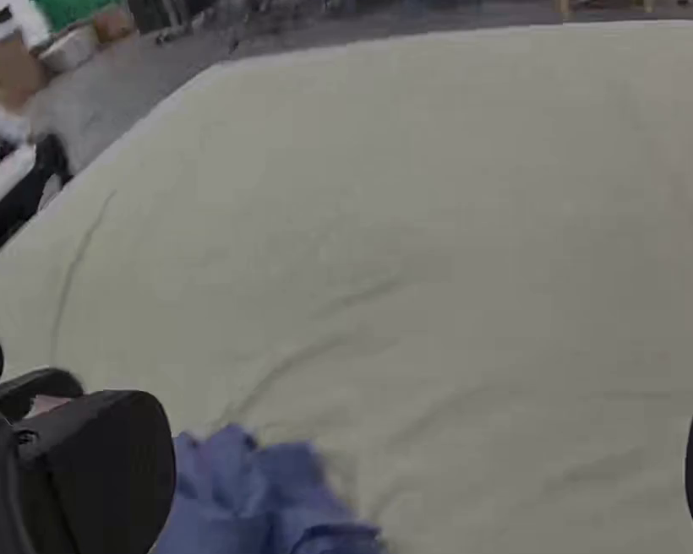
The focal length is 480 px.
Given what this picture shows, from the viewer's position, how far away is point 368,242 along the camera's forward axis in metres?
0.657

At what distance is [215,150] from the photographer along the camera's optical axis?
3.382 ft

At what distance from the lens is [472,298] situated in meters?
0.533

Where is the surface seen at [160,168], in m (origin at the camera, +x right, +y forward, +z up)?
(-0.435, 1.053, 0.232)

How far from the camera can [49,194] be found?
2352 mm

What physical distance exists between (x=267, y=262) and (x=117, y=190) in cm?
56.4

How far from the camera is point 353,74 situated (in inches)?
44.26

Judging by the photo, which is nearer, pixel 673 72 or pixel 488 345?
pixel 488 345

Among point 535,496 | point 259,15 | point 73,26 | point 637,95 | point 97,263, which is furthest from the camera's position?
point 73,26

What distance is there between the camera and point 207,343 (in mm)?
614

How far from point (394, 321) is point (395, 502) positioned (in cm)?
20.8

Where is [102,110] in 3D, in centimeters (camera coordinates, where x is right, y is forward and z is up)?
(-218.1, 373.3, 132.8)

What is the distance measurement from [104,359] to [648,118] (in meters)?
0.920

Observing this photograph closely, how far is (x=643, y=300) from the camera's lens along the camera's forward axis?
1.464 ft

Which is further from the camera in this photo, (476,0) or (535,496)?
(476,0)

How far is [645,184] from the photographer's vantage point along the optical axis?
0.554m

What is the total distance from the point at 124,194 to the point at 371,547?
0.912 m

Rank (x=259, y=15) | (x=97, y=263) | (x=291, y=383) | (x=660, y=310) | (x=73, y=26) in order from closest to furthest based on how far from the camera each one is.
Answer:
(x=660, y=310), (x=291, y=383), (x=97, y=263), (x=259, y=15), (x=73, y=26)

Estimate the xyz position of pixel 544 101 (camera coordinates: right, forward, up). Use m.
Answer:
(0.357, 0.777, 0.312)

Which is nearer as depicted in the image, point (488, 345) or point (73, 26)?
point (488, 345)

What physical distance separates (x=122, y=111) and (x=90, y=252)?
316.6 cm

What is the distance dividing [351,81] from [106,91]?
4.193 metres

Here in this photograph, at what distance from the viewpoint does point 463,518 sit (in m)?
0.375
